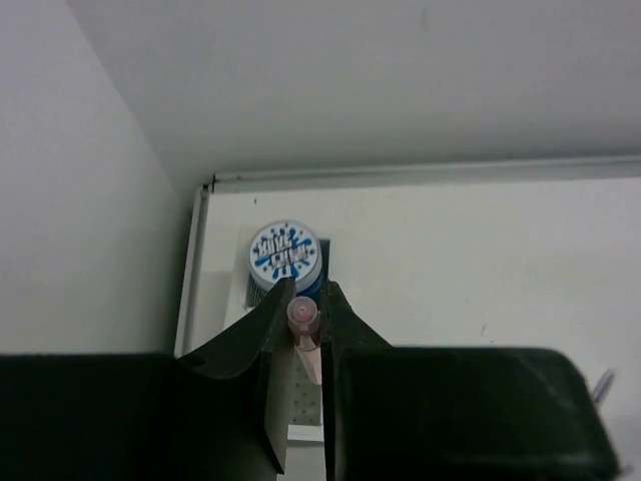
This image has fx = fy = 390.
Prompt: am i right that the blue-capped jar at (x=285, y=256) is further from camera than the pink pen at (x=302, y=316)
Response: yes

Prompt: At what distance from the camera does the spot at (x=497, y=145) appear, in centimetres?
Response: 60.1 centimetres

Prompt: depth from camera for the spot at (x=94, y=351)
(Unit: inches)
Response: 17.0 inches

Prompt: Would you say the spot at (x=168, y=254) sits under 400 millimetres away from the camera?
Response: no

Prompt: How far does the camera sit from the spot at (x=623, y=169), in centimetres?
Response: 58.8 centimetres

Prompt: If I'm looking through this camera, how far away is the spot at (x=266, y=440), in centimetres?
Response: 7.7 centimetres

